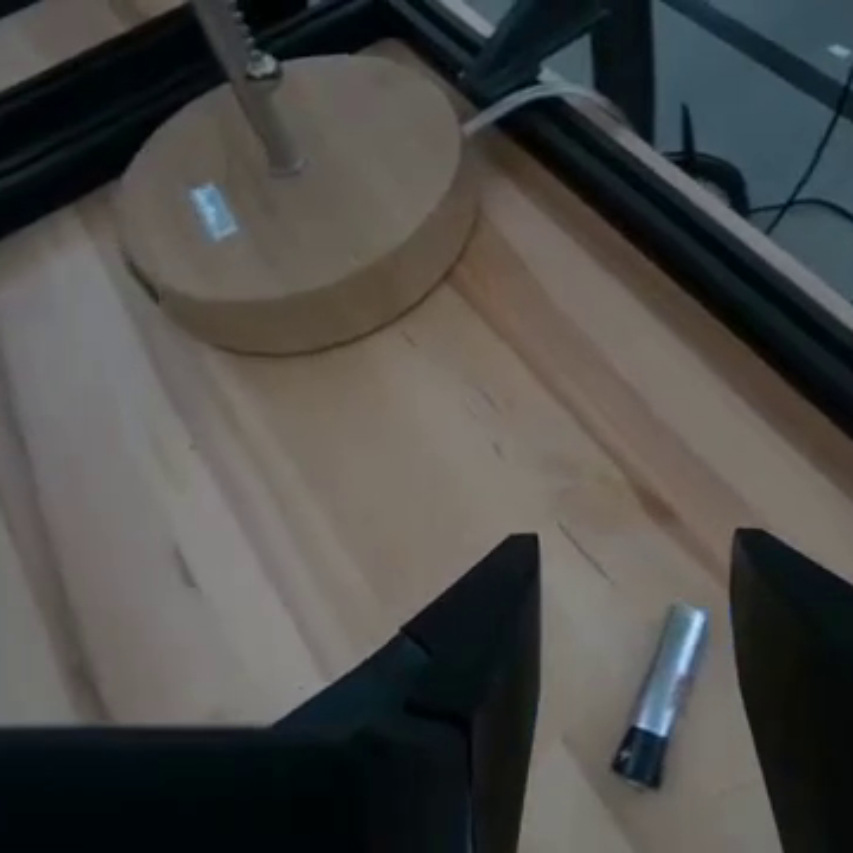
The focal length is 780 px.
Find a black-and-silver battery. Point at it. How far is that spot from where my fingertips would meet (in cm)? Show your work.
Where the fingertips would meet: at (619, 560), depth ≈ 10.9 cm
Black-and-silver battery: at (683, 640), depth ≈ 21.6 cm
Ahead = object depth − fingertip depth = 21.6 − 10.9 = 10.7 cm
Right of the fingertips ≈ 2.8 cm
Down from the fingertips ≈ 4.1 cm
Straight-line distance = √(ahead² + right² + down²) = √(10.7² + 2.8² + 4.1²) = 11.8 cm
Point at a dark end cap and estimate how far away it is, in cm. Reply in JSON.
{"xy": [640, 754], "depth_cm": 20.2}
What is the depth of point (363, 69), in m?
0.33
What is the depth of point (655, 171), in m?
0.30
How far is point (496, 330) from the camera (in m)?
0.29
